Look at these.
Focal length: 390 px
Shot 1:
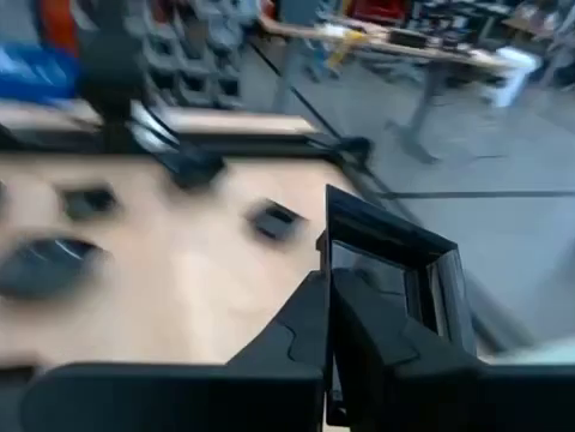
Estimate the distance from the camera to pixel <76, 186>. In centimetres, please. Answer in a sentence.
It's 49 cm away.
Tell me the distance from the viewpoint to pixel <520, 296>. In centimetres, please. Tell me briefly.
Approximately 188 cm.
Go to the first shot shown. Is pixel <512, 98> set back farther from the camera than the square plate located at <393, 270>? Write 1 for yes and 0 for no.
1
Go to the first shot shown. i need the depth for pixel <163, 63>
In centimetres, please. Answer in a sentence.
It's about 203 cm away.
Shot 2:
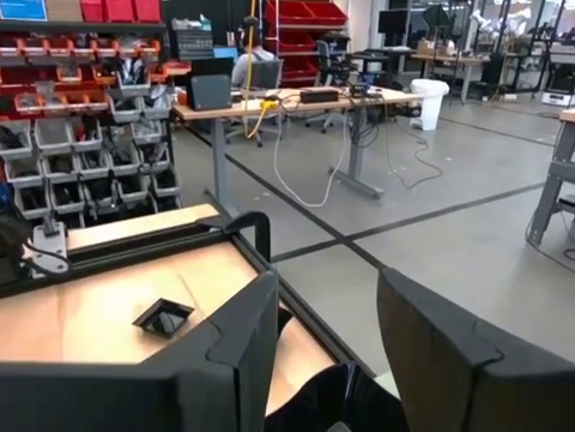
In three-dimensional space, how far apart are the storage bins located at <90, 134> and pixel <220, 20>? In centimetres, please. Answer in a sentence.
It comes to 325 cm.
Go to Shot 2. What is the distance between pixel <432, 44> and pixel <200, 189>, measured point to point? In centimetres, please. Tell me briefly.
About 440 cm.
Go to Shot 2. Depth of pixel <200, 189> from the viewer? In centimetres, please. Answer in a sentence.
Pixel <200, 189> sits about 311 cm away.
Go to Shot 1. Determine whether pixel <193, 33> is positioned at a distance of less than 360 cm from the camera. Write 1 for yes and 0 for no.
1
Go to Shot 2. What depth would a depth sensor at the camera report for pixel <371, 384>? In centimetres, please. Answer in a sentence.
Pixel <371, 384> sits about 23 cm away.
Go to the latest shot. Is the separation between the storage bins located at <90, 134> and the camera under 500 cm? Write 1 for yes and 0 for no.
1
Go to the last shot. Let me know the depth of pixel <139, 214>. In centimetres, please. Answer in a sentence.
The depth is 230 cm.
